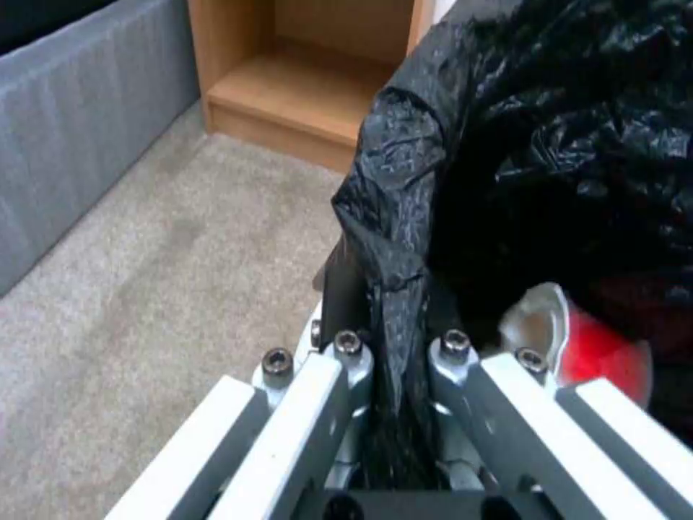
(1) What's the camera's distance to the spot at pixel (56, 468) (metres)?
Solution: 0.355
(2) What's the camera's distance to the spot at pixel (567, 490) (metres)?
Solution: 0.061
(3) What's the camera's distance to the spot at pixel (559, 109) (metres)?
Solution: 0.173
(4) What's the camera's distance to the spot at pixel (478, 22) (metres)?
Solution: 0.147
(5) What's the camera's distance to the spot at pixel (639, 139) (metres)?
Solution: 0.168
